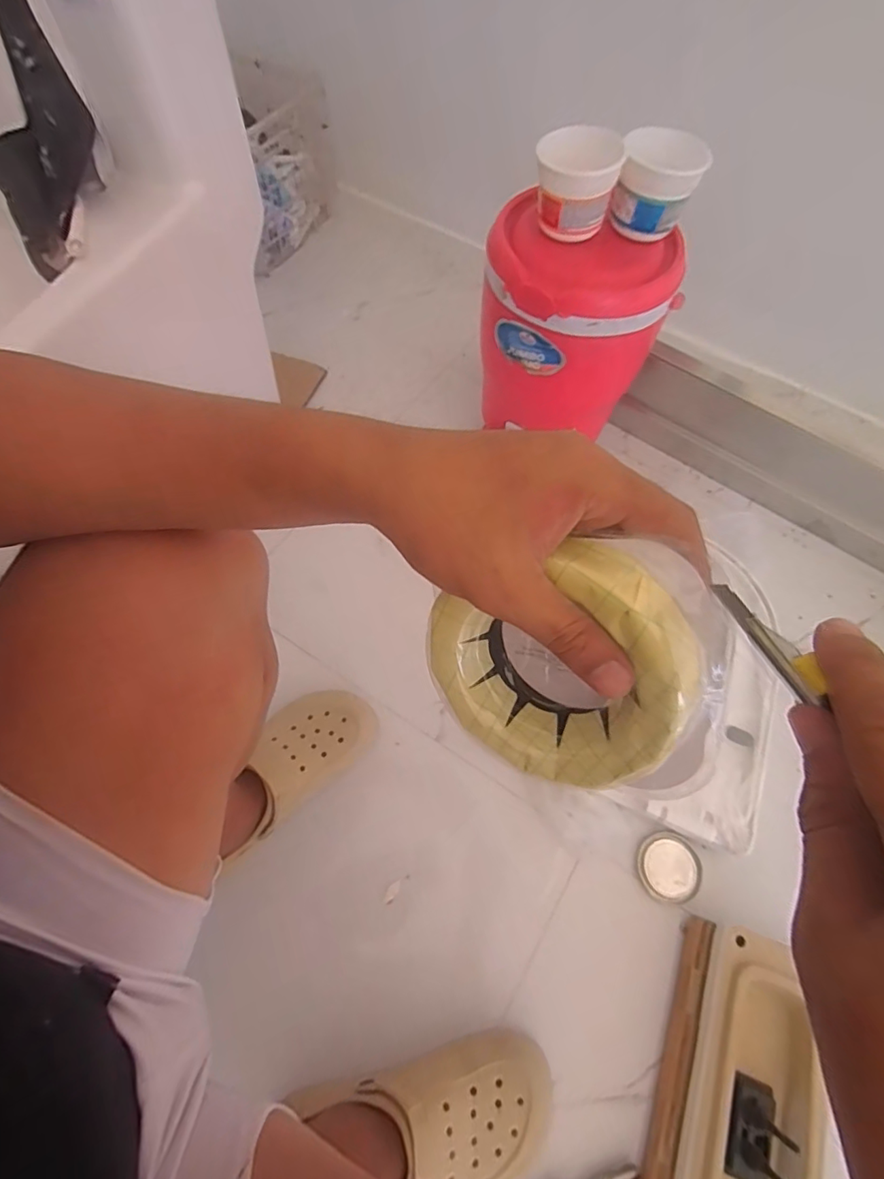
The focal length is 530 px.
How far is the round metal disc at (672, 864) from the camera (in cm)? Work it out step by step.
Opposite edges: (668, 832), (669, 903)
Physical size: about 8.7 cm
Size in pixels = sqrt((669 - 668)^2 + (903 - 832)^2) = 71 px
Depth = focal length * physical size / size in pixels = 530 * 8.7 / 71 = 64.9 cm
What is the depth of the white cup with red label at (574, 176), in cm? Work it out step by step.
Opposite edges: (579, 124), (579, 241)
Physical size: about 12.7 cm
Size in pixels = 241 - 124 = 117 px
Depth = focal length * physical size / size in pixels = 530 * 12.7 / 117 = 57.5 cm
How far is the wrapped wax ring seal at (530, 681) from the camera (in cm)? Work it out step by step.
Opposite edges: (427, 664), (730, 664)
Physical size: about 14.3 cm
Size in pixels = 730 - 427 = 303 px
Depth = focal length * physical size / size in pixels = 530 * 14.3 / 303 = 25.0 cm
